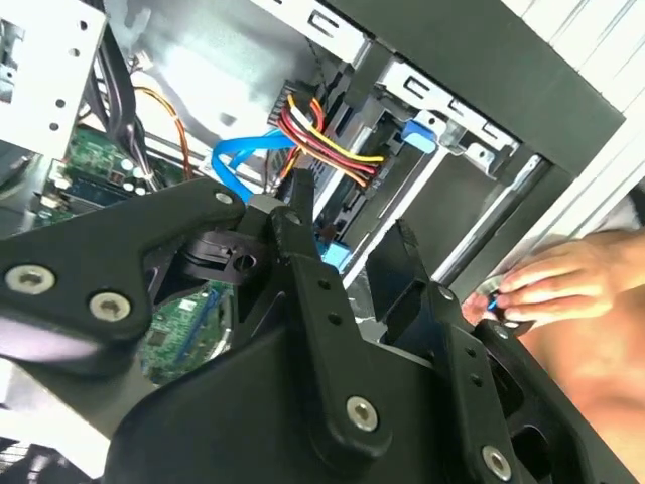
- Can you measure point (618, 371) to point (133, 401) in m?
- 0.721 m
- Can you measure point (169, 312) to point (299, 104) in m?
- 0.283 m
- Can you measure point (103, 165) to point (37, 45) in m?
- 0.181 m
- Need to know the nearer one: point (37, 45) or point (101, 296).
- point (101, 296)
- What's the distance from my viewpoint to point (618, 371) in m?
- 0.584 m
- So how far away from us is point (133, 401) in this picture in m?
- 0.063 m
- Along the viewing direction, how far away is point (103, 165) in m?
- 0.306 m
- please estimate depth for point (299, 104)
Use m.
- 0.194 m
